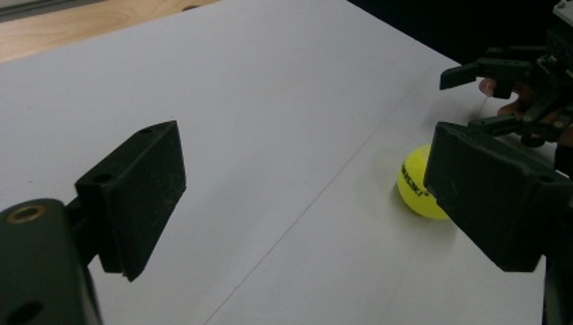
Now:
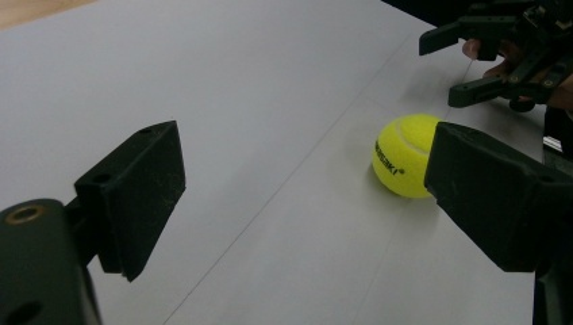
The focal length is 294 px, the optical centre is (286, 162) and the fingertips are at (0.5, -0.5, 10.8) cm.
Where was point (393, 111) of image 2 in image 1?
[415, 138]
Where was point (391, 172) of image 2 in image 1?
[416, 194]
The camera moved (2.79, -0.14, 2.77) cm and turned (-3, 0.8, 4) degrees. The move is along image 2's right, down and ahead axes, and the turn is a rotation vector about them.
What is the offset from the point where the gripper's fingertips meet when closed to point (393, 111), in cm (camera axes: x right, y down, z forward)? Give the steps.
In image 1: (415, 138)
Lens distortion: small
Without the rotation = (415, 138) rotated by (3, -0.8, -4) degrees = (408, 114)
Parallax in x = 408 - 393 = 15 px
Pixels from centre = 408 - 286 = 122 px
Depth = (focal length × move right - pixels from centre × move ahead) / parallax = (294 × 2.79 - 122 × 2.77) / 15 = (820.26 - 337.94) / 15 = 482.32 / 15 = 32.2 cm
Right of the camera = (x - centre x) × depth / focal length = (393 - 286) × 32.2 / 294 = 11.7 cm
Down from the camera = (y - centre y) × depth / focal length = (111 - 162) × 32.2 / 294 = -5.6 cm
From the fingertips = (right, down, depth) - fingertips = (11.7, -5.6, 32.2) - (0.5, -0.5, 10.8) = (11.2, -5.1, 21.4) cm
Between the fingers? no
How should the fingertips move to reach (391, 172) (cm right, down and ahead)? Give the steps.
In image 1: (416, 194)
Lens distortion: small
Without the rotation = (416, 194) rotated by (3, -0.8, -4) degrees = (412, 169)
Parallax in x = 412 - 391 = 21 px
Pixels from centre = 412 - 286 = 126 px
Depth = (focal length × move right - pixels from centre × move ahead) / parallax = (294 × 2.79 - 126 × 2.77) / 21 = (820.26 - 349.02) / 21 = 471.24 / 21 = 22.4 cm
Right of the camera = (x - centre x) × depth / focal length = (391 - 286) × 22.4 / 294 = 8.0 cm
Down from the camera = (y - centre y) × depth / focal length = (172 - 162) × 22.4 / 294 = 0.8 cm
From the fingertips = (right, down, depth) - fingertips = (8.0, 0.8, 22.4) - (0.5, -0.5, 10.8) = (7.5, 1.3, 11.6) cm
Between the fingers? no
